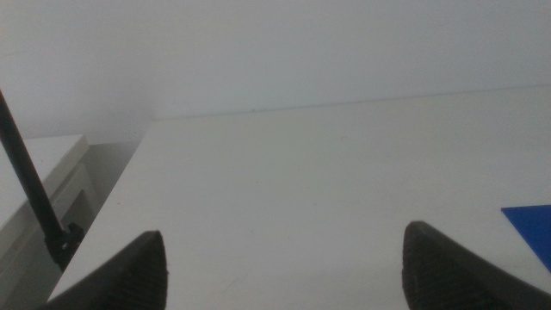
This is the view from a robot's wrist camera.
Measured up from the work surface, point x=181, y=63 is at 9 cm.
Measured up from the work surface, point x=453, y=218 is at 0 cm.
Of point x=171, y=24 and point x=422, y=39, point x=171, y=24 is higher.
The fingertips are 15 cm off the work surface.
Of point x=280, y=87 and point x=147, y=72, point x=147, y=72 is higher.
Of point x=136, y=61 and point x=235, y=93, point x=235, y=93 is lower.
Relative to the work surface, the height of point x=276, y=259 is 0 cm.
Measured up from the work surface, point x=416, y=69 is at 4 cm.
